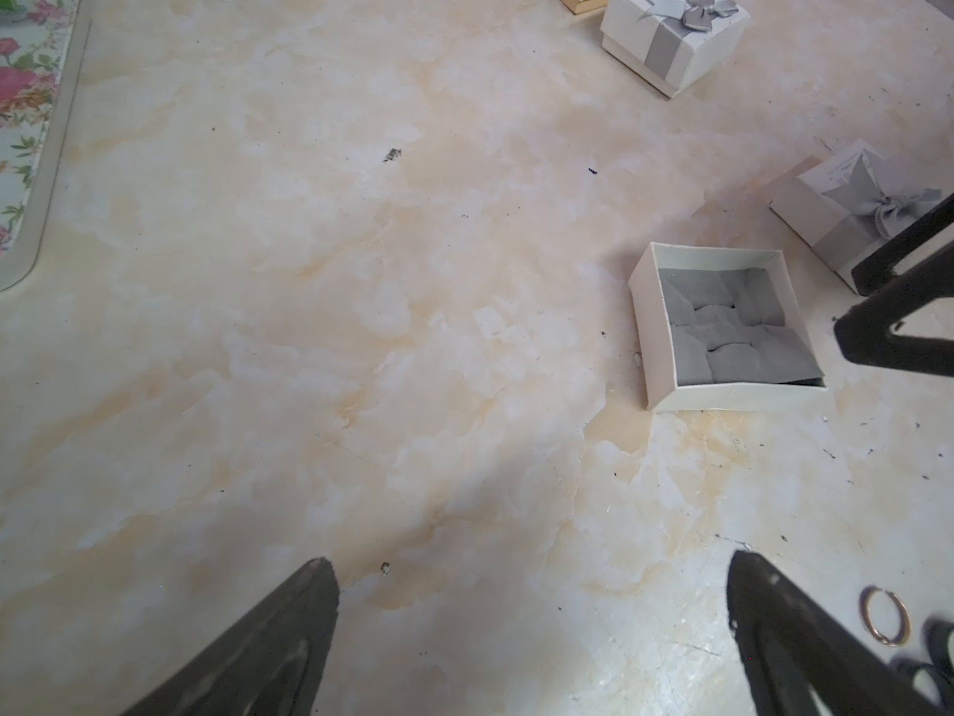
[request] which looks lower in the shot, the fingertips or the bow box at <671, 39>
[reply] the fingertips
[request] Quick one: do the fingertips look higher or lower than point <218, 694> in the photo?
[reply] higher
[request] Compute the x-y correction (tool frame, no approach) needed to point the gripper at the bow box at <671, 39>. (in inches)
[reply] right 4 inches / up 5 inches
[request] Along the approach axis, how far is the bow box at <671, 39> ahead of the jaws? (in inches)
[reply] 10 inches
